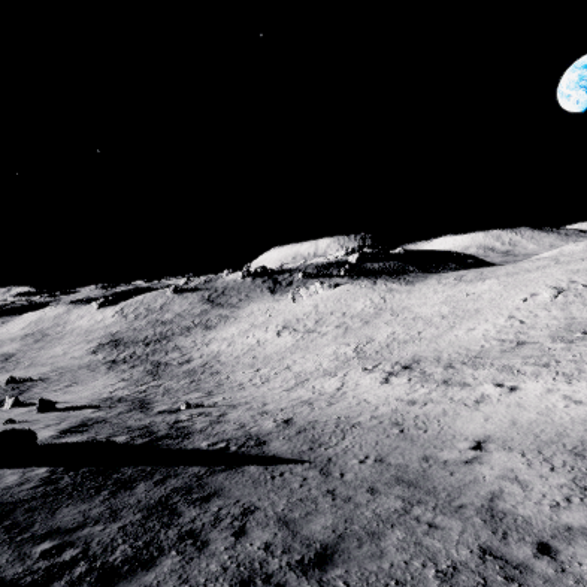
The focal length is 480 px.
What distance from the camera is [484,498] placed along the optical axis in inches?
467

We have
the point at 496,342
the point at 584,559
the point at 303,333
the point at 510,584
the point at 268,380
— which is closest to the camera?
the point at 510,584

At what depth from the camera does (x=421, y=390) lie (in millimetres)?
25448

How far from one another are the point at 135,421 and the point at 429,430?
46.3 feet

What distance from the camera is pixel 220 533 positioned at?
381 inches

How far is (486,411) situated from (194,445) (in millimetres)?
11461

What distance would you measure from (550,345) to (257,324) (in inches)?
1902

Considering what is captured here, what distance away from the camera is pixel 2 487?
12.1 m

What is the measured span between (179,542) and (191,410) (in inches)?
699

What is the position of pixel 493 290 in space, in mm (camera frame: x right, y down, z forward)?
(19010, 127, 50457)

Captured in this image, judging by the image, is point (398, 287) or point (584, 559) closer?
point (584, 559)

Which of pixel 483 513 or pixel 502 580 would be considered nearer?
pixel 502 580

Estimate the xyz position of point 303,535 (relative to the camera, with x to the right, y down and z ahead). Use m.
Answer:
(0.19, 5.13, 9.75)

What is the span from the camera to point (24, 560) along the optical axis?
808 centimetres

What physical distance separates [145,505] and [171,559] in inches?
116

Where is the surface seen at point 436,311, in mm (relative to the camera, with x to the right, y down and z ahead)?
(13743, 2145, 50089)

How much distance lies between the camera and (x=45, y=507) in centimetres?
1076

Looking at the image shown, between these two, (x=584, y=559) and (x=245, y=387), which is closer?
(x=584, y=559)

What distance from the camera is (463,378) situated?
1039 inches

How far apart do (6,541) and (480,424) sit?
15.6m

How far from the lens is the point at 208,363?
52.1 metres

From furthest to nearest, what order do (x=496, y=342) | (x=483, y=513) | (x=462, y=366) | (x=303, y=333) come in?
(x=303, y=333) → (x=496, y=342) → (x=462, y=366) → (x=483, y=513)

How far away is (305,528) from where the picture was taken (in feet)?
33.2
